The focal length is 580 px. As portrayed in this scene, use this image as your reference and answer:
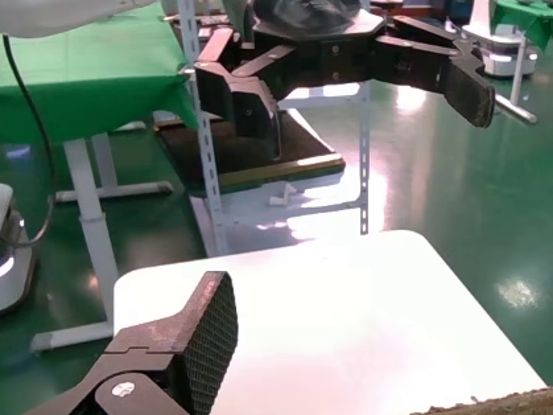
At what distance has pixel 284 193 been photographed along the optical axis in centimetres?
182.2

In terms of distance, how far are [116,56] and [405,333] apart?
3.388 ft

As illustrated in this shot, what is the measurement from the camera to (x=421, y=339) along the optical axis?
862mm

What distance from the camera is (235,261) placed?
109.3 centimetres

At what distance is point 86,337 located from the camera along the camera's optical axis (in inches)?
69.53

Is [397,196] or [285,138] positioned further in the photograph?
[397,196]

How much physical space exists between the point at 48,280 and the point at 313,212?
95.6 centimetres

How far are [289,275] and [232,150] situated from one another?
3.419ft

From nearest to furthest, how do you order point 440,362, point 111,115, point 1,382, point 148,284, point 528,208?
point 440,362
point 148,284
point 111,115
point 1,382
point 528,208

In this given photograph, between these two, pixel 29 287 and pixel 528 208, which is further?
pixel 528 208

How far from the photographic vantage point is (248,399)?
797 mm

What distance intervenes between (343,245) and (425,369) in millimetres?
355

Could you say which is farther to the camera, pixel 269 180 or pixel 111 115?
pixel 269 180

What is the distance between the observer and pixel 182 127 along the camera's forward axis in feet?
7.201

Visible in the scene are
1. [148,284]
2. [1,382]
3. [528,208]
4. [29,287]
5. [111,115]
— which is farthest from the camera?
[528,208]

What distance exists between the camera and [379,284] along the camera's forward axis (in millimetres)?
989

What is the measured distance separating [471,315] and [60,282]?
156.6cm

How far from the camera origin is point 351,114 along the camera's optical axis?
335.7 centimetres

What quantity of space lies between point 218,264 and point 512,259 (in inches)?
56.38

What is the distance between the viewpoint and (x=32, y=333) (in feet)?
6.099

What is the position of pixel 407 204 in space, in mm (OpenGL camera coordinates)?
(577, 16, -2494)

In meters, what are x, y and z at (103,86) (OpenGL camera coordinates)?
(-0.365, 0.259, -1.366)

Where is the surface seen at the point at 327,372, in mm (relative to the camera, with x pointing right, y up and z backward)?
(75, -238, -822)
